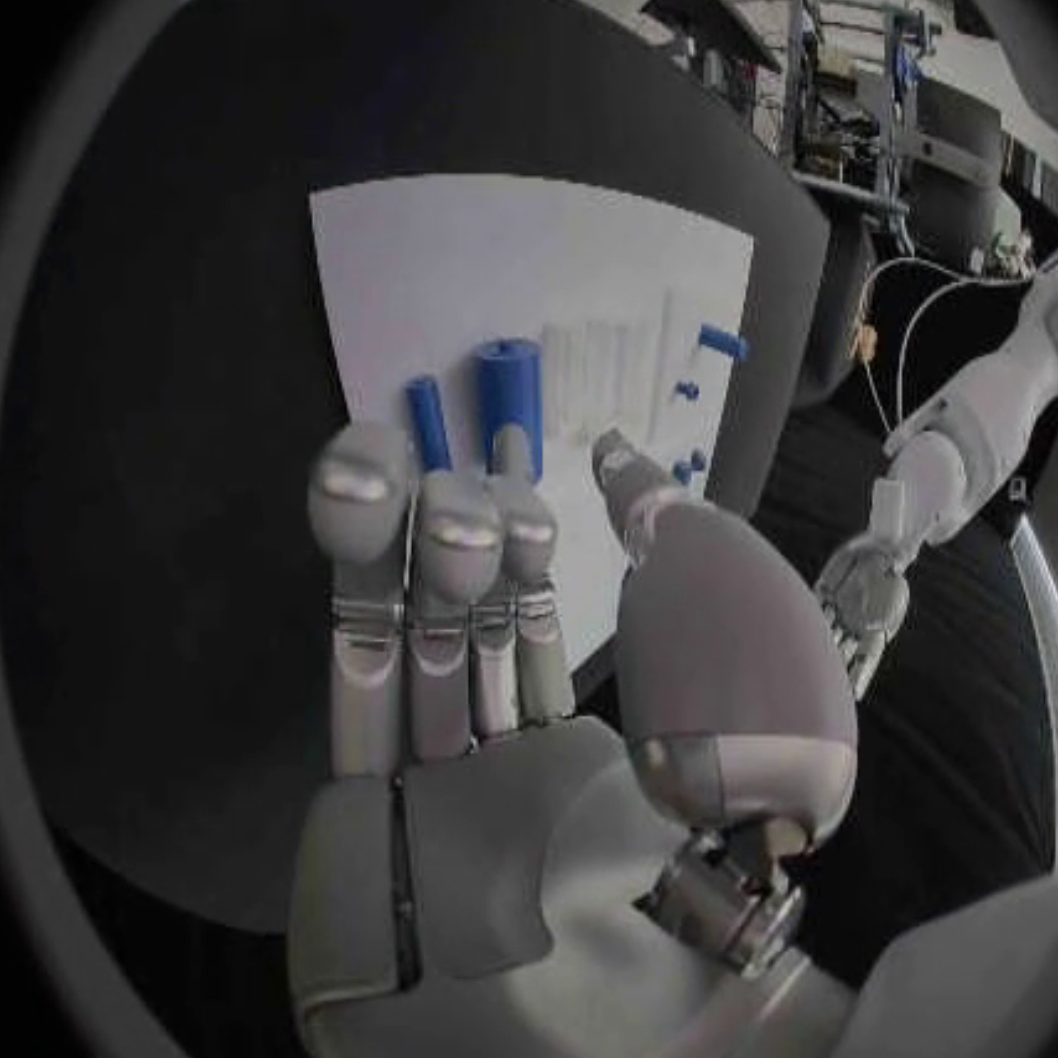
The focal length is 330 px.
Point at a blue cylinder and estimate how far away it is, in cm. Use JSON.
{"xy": [509, 370], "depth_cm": 14.1}
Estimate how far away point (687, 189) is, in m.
0.19
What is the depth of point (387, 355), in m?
0.12
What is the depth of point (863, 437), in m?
1.93
